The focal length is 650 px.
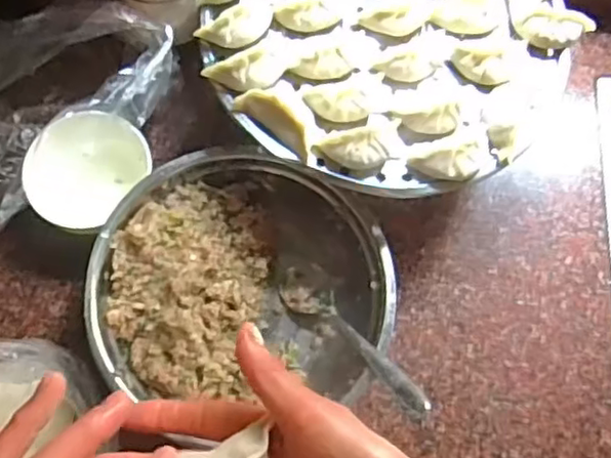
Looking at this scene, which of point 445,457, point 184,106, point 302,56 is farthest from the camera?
point 184,106

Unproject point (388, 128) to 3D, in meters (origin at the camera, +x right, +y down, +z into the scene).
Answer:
(0.065, -0.081, 0.519)

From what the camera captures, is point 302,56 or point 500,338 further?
point 500,338

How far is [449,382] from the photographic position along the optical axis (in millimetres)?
590

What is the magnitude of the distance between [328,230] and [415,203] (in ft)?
0.318

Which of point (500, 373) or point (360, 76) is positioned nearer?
point (360, 76)

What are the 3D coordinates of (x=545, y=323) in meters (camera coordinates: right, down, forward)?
(0.215, 0.083, 0.610)

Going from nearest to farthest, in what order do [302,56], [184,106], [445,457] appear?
[302,56] < [445,457] < [184,106]

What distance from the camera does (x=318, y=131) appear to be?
0.512 m

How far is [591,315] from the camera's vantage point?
0.618 meters

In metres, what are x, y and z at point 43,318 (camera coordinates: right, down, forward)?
(-0.233, 0.078, 0.577)

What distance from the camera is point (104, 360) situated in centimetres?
50.7

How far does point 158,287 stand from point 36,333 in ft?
0.417

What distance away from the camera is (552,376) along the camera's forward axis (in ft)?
1.961

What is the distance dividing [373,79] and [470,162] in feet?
0.354

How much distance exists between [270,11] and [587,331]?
0.401m

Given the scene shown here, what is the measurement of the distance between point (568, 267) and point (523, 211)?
65 millimetres

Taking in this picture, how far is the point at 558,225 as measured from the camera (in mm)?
637

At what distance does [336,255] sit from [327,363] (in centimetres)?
9.3

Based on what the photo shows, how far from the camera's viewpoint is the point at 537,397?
1.947 ft

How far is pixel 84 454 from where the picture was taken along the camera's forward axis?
0.956 feet

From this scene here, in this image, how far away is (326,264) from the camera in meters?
0.590
